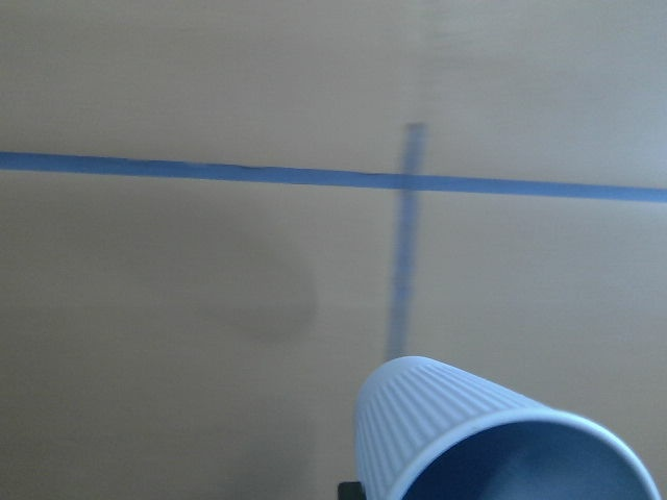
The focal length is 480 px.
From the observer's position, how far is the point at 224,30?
0.928 feet

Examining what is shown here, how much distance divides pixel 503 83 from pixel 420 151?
0.07 m

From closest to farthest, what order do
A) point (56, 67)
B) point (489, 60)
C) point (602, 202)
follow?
point (56, 67) < point (489, 60) < point (602, 202)

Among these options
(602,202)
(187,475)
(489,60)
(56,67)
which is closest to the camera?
(56,67)

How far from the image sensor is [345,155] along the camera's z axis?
0.992 ft

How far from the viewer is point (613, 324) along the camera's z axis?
353mm

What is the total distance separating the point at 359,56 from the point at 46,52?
0.581ft

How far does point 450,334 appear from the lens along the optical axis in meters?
0.32

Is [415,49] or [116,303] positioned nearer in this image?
[116,303]

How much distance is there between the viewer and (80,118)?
0.883 ft

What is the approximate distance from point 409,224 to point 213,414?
16.9cm

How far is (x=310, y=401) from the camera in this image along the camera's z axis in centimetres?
30.6

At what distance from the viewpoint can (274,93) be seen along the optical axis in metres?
0.29

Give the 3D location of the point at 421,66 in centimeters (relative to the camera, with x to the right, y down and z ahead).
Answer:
(5.6, -11.9, 31.0)

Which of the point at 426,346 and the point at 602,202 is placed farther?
the point at 602,202

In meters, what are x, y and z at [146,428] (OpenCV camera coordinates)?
(-0.110, 0.103, 0.285)

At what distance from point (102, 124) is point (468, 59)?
0.23 metres

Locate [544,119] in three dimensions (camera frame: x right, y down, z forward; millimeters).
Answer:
(144, -91, 331)

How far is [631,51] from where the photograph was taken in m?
0.34

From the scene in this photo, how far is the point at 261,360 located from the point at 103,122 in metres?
0.17

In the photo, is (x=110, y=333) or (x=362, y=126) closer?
(x=110, y=333)

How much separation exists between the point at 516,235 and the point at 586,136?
87mm

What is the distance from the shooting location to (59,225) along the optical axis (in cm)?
27.0
